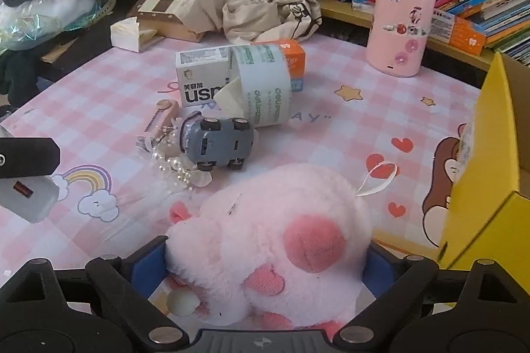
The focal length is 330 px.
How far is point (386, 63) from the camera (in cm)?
42.3
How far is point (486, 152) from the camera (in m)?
0.200
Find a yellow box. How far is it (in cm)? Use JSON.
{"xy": [484, 178], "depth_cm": 18.4}
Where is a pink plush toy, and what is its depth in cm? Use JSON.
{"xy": [271, 235], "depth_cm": 10.6}
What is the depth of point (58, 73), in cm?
45.6
